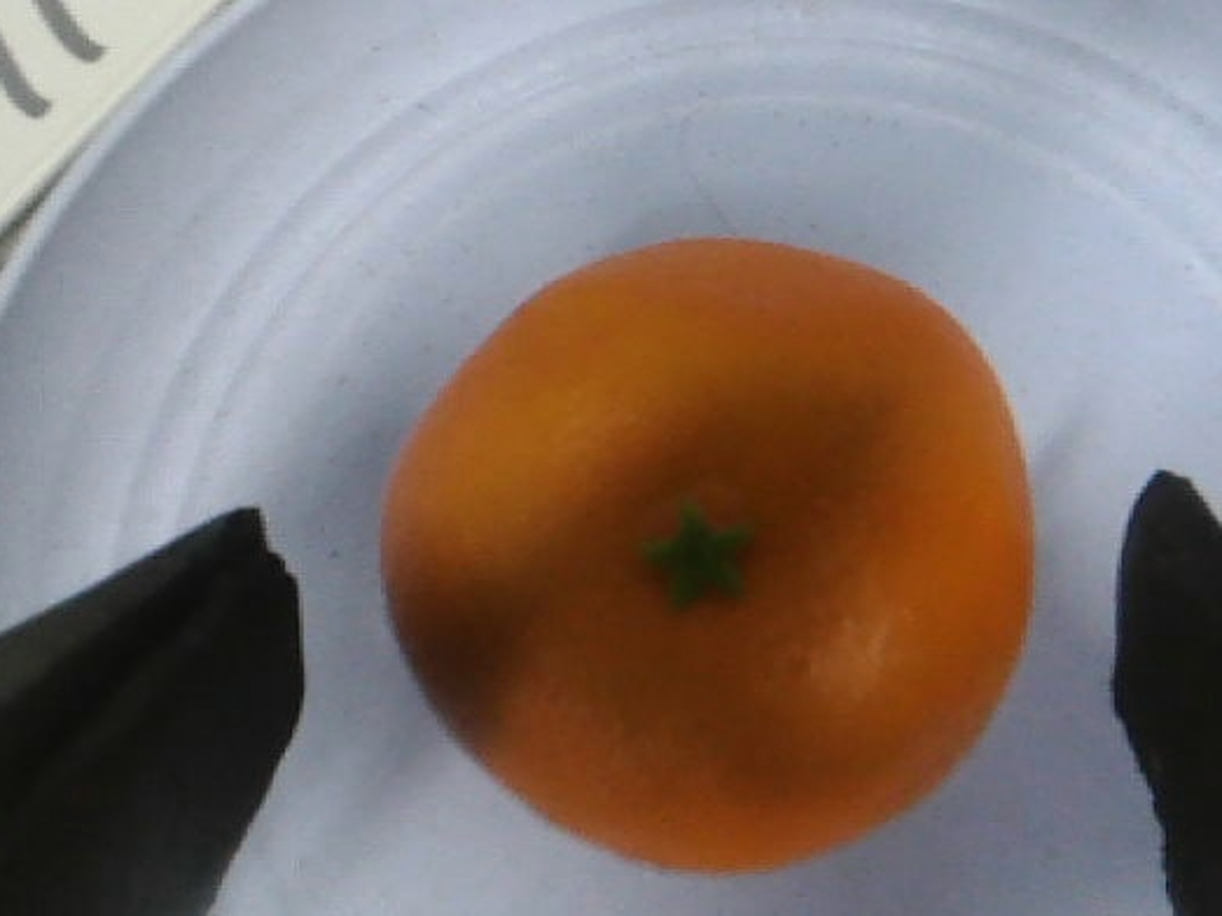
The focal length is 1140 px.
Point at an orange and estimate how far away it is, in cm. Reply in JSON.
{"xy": [706, 517], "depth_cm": 11.1}
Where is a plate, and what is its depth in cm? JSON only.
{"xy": [1050, 85], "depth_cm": 17.7}
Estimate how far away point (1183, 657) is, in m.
0.09
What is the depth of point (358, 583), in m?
0.17
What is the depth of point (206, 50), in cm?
15.6
